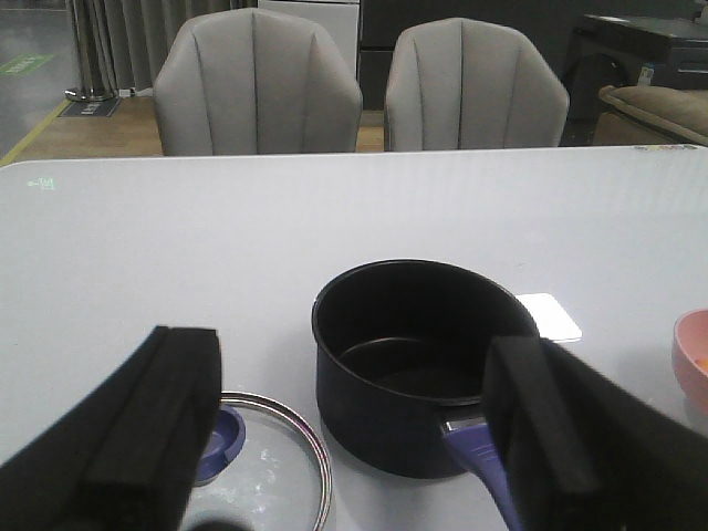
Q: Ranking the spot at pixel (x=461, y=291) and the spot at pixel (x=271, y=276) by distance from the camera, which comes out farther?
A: the spot at pixel (x=271, y=276)
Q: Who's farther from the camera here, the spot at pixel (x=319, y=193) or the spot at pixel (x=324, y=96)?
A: the spot at pixel (x=324, y=96)
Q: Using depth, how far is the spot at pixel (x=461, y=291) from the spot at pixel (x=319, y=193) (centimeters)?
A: 39.2 cm
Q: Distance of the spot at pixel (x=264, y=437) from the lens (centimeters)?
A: 41.5 cm
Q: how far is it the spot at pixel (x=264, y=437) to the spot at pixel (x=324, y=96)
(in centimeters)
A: 102.0 cm
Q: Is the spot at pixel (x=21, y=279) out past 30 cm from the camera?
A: yes
